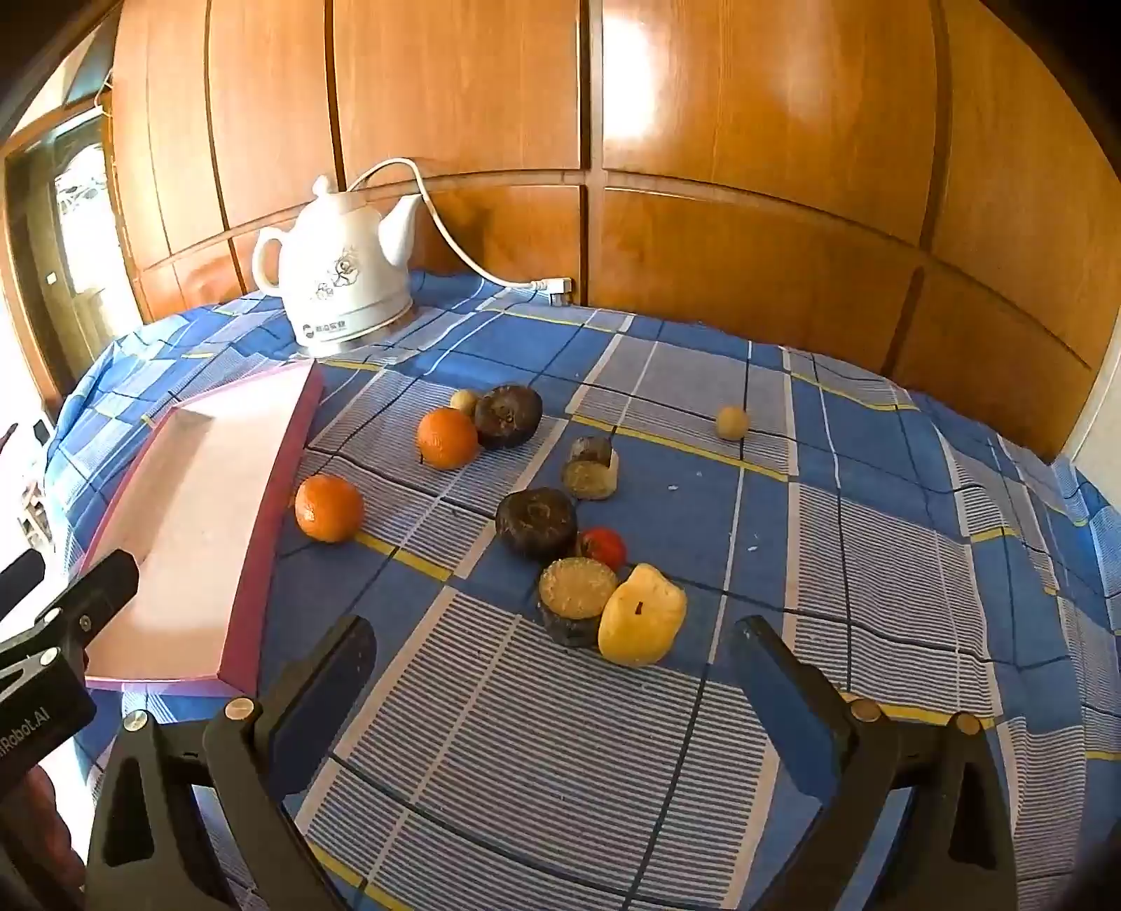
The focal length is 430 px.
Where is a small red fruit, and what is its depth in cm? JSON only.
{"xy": [601, 542], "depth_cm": 20.6}
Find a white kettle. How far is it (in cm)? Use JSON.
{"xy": [344, 257], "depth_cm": 34.4}
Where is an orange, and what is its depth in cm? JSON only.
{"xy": [328, 504], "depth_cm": 20.8}
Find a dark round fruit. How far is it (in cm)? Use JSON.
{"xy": [508, 415], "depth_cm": 27.5}
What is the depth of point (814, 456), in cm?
28.1
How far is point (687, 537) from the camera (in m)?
0.235
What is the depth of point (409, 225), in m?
0.365
